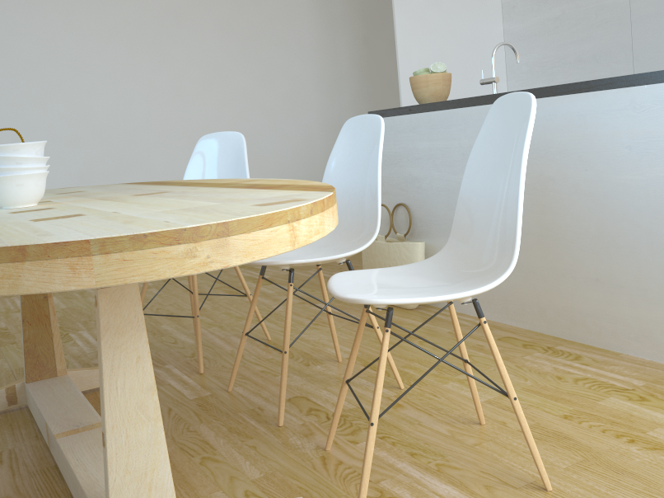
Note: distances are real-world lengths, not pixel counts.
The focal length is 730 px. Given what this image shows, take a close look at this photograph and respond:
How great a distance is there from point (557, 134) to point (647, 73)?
1.42ft

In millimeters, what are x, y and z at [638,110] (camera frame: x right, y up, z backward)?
(994, 446, -2316)

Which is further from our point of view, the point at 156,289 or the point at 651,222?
the point at 156,289

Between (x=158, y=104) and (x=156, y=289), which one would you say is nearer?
(x=156, y=289)

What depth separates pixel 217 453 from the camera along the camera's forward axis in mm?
2045

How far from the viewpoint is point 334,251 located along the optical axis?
8.01 ft

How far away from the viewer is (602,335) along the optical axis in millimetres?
2605

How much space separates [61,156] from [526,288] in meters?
3.54

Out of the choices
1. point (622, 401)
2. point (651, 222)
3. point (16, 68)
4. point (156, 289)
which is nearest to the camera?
point (622, 401)

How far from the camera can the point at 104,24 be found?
5.16 meters

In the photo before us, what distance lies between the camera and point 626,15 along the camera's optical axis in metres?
4.32

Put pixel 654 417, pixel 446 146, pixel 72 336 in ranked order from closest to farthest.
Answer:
pixel 654 417, pixel 446 146, pixel 72 336

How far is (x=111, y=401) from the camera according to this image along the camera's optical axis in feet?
4.68

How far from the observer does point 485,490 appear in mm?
1698

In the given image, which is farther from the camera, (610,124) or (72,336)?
(72,336)

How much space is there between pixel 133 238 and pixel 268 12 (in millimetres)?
5158

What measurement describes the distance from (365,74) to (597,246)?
4047mm

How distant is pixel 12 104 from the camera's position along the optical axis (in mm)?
4920

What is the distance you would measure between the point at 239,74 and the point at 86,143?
4.23 feet

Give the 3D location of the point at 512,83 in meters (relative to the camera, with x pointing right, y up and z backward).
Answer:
(1.32, 1.21, -5.24)

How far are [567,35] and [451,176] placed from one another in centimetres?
216

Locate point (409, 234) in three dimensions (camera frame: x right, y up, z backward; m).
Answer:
(0.38, 0.07, -3.55)

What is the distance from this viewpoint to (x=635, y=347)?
2.49 m
